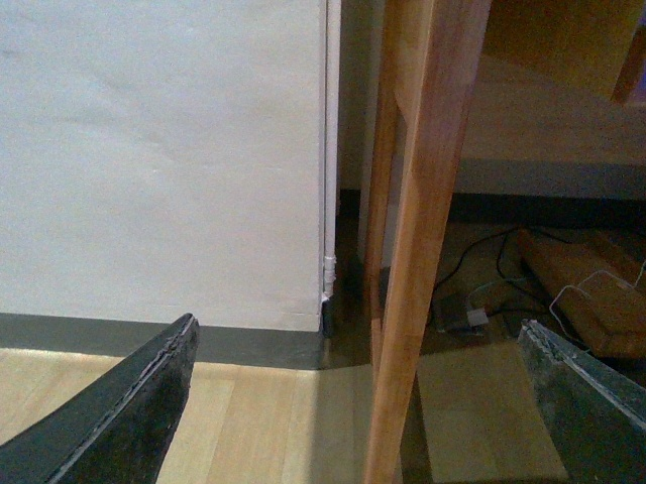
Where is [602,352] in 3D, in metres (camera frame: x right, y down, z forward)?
(0.626, 0.235, 0.893)

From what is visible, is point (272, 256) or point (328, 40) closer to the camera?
point (328, 40)

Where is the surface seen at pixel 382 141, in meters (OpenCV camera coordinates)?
(0.101, -0.180, 0.684)

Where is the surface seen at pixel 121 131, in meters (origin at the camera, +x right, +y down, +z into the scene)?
(-0.312, -0.181, 0.621)

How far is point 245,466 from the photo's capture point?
0.735 metres

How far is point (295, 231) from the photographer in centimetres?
71.6

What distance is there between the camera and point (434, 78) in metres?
0.288

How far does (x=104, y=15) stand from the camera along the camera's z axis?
54.0 cm

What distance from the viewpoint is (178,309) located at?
0.794 metres

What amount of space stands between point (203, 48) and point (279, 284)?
0.416 metres

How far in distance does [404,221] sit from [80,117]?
0.540 meters

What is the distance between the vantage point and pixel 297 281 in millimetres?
767

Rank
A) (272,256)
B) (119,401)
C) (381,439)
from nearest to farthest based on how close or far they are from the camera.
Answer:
1. (119,401)
2. (381,439)
3. (272,256)

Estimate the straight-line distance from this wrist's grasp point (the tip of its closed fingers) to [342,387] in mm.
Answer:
846

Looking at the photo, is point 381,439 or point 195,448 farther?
point 195,448

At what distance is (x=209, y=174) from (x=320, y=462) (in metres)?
0.555

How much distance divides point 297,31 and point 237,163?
21.4cm

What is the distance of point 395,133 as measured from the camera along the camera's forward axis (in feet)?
2.180

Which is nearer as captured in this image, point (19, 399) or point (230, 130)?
point (230, 130)

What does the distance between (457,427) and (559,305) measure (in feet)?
1.549

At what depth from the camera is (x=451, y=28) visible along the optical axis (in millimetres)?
275

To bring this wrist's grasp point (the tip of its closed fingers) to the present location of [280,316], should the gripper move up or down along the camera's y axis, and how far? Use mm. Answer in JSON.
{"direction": "down", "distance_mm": 113}

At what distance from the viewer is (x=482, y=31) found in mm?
277

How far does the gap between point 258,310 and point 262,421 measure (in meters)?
0.235

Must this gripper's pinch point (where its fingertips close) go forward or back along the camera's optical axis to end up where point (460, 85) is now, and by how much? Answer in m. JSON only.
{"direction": "forward", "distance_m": 0.189}

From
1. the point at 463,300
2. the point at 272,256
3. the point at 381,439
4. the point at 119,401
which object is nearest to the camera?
the point at 119,401

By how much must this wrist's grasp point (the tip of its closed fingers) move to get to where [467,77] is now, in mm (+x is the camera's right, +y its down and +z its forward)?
(96, -144, 186)
